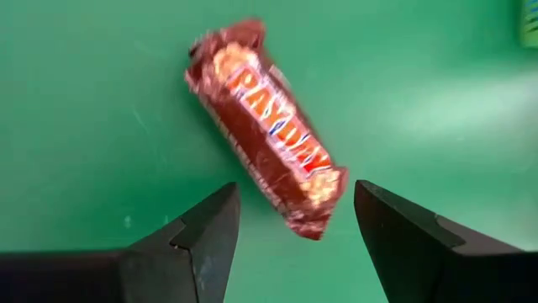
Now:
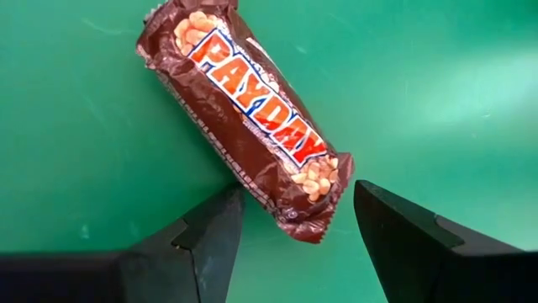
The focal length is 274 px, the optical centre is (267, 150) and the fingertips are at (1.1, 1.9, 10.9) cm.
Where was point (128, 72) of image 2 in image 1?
[166, 88]
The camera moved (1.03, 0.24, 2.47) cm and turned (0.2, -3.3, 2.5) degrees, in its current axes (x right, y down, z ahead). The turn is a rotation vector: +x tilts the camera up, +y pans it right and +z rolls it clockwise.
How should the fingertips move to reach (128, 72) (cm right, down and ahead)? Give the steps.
In image 1: (166, 88)
Lens distortion: small
Without the rotation = (166, 88) rotated by (-0.2, 3.3, -2.5) degrees = (181, 94)
Parallax in x = 181 - 128 = 53 px
Pixels from centre = 181 - 267 = -86 px
Depth = (focal length · move right - pixels from centre · move ahead) / parallax = (274 · 1.03 - (-86) · 2.47) / 53 = (282.22 - (-212.42)) / 53 = 494.64 / 53 = 9.3 cm
Right of the camera = (x - centre x) · depth / focal length = (128 - 267) · 9.3 / 274 = -4.7 cm
Down from the camera = (y - centre y) · depth / focal length = (72 - 150) · 9.3 / 274 = -2.6 cm
From the fingertips = (right, down, depth) - fingertips = (-4.7, -2.6, 9.3) - (1.1, 1.9, 10.9) = (-5.8, -4.5, -1.6) cm
Would closing now pinch that exact spot? no
